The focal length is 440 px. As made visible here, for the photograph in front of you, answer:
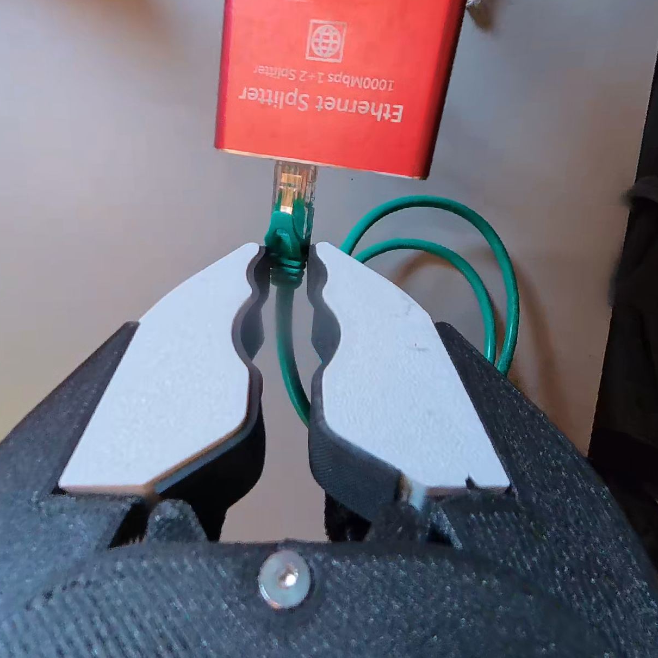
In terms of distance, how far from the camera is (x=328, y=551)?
56mm

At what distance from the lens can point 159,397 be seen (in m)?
0.076

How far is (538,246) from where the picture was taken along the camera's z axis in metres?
0.262

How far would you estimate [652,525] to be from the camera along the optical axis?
0.985 ft

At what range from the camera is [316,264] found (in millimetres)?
116

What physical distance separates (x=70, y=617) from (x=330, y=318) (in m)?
0.066

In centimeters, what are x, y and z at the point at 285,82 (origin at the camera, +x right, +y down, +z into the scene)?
(-1.1, -6.1, 10.0)

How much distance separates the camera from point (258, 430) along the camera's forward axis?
0.256 ft

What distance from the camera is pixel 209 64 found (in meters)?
0.215

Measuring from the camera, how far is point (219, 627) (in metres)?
0.049

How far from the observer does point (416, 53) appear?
9.6 centimetres

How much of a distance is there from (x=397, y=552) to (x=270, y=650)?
18mm

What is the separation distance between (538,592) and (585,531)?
1.5cm

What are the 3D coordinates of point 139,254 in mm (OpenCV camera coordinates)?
(-110, -44, 238)

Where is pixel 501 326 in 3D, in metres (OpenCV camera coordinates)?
(0.099, -0.005, 0.272)
